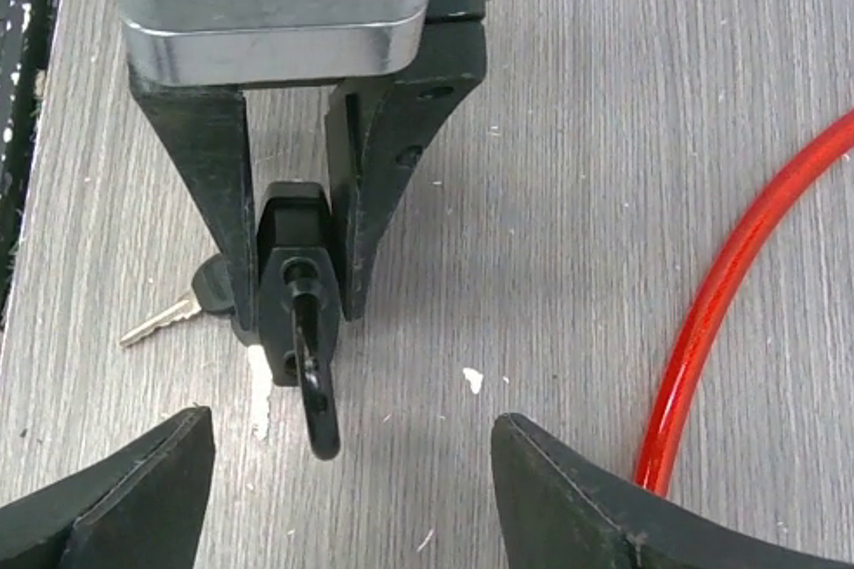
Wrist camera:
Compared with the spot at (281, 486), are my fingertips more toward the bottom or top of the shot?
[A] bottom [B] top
[B]
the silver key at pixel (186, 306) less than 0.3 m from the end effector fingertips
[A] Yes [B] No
[A]
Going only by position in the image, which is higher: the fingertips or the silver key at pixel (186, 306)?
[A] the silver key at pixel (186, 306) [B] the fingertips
[A]
